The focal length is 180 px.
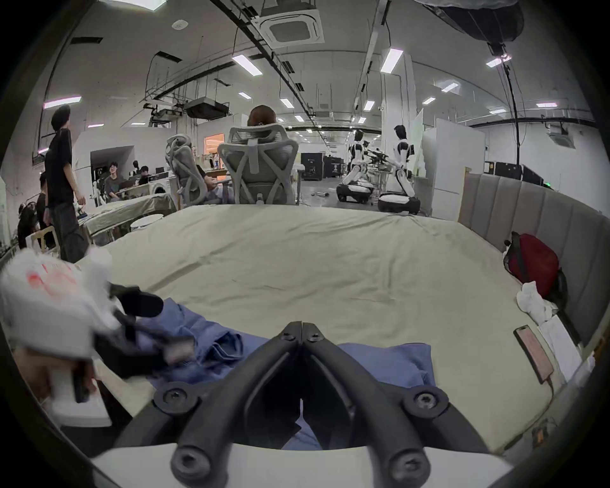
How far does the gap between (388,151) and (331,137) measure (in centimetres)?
330.5

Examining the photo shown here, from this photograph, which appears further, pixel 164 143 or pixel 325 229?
pixel 164 143

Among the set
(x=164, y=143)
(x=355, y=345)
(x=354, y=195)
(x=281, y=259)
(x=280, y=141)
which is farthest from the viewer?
(x=164, y=143)

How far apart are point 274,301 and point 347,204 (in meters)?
3.413

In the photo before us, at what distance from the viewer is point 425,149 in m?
2.636

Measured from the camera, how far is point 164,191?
6.869 ft

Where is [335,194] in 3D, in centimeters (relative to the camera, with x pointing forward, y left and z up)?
(455.3, -78.1, 130.1)

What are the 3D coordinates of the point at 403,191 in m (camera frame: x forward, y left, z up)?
(2.817, -1.734, 0.941)

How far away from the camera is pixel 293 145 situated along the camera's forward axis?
98.1 cm

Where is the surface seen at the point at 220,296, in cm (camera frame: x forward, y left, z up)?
(34.3, 17.7, -11.0)

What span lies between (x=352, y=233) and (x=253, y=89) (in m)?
8.786

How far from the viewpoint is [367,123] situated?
6.519m

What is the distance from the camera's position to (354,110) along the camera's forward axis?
6390 millimetres

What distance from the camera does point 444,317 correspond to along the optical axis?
0.913ft

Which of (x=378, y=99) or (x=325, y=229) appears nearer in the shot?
(x=325, y=229)

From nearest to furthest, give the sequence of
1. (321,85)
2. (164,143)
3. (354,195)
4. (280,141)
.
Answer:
1. (280,141)
2. (354,195)
3. (164,143)
4. (321,85)

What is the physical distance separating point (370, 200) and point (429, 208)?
1.335 m

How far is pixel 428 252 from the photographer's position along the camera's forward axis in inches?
21.22

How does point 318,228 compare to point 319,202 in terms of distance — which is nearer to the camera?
point 318,228

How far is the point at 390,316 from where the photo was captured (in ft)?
0.983

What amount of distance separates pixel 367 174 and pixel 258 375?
4284 mm

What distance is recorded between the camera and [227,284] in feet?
1.256

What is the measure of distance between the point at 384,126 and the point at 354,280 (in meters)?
6.242
